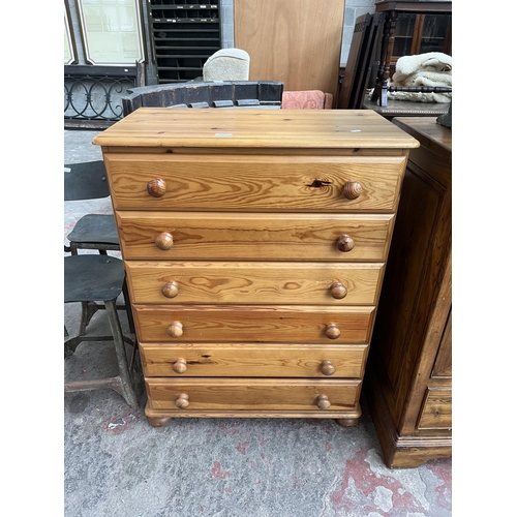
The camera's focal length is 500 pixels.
need distance the pine chest of drawers at x=255, y=253 to the dark wooden furniture at x=415, y=309
In m, please. Number only.
Answer:
0.56
For a 0.6 meters opening, is the pine chest of drawers at x=255, y=253 narrow enough?
Answer:
no
wondering how long the top drawer at x=253, y=182 is
In m, please. Number only.
Answer:
0.83
